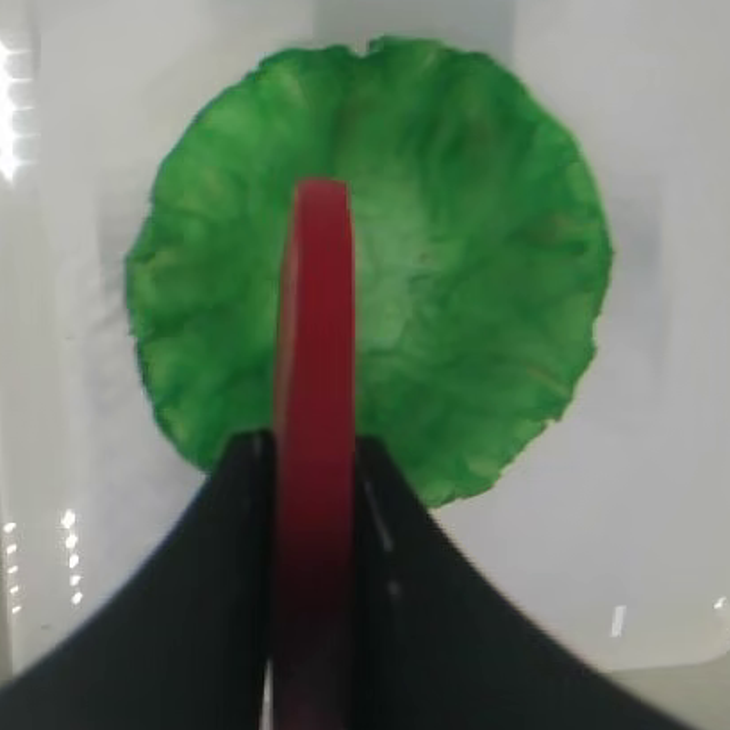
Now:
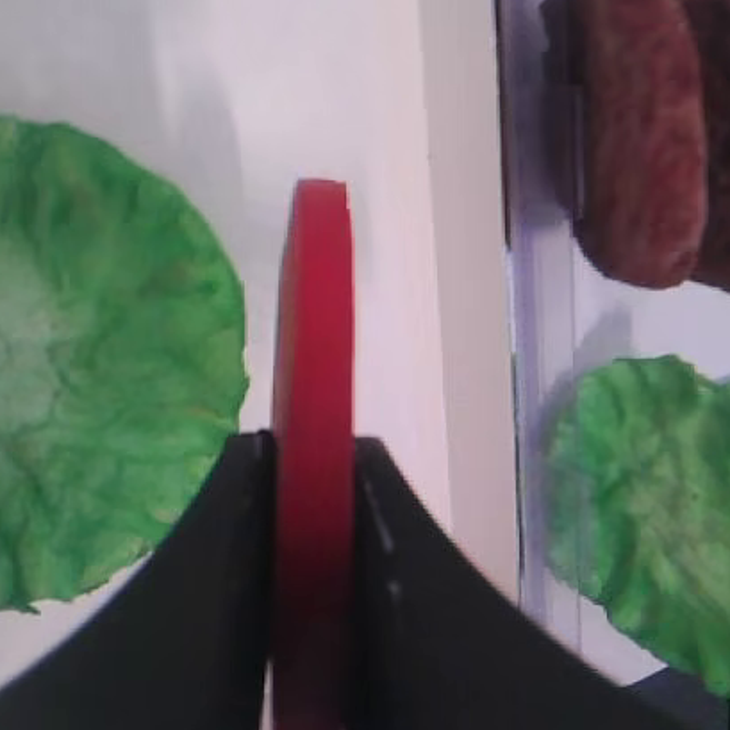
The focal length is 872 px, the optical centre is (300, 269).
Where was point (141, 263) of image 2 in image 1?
[517, 211]
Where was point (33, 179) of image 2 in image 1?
[437, 111]
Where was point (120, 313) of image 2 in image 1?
[485, 258]
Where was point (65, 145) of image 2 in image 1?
[476, 77]
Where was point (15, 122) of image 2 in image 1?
[436, 48]
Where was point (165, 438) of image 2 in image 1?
[499, 390]
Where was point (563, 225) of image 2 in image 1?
out of view
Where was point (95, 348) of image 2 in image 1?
[454, 288]
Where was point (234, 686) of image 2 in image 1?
on the gripper
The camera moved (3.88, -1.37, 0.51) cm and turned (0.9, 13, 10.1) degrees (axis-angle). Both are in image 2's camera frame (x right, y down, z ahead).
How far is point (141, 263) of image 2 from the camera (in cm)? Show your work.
Match in image 1: (517, 211)
Lens distortion: small
Corrected for the turn = (517, 211) rotated by (-0.9, -13, -10.1) degrees = (304, 207)
Shift in x = 304 - 141 = 163 px
Pixels from centre = 304 - 300 = 4 px
Depth = (focal length × move right - pixels from centre × move ahead) / shift = (872 × 3.88 - 4 × 0.51) / 163 = (3383.36 - 2.04) / 163 = 3381.32 / 163 = 20.7 cm
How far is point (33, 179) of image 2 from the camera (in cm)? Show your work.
Match in image 1: (437, 111)
Lens distortion: small
Corrected for the turn = (437, 111) rotated by (-0.9, -13, -10.1) degrees = (210, 122)
Shift in x = 210 - 33 = 177 px
Pixels from centre = 210 - 300 = -90 px
Depth = (focal length × move right - pixels from centre × move ahead) / shift = (872 × 3.88 - (-90) × 0.51) / 177 = (3383.36 - (-45.9)) / 177 = 3429.26 / 177 = 19.4 cm
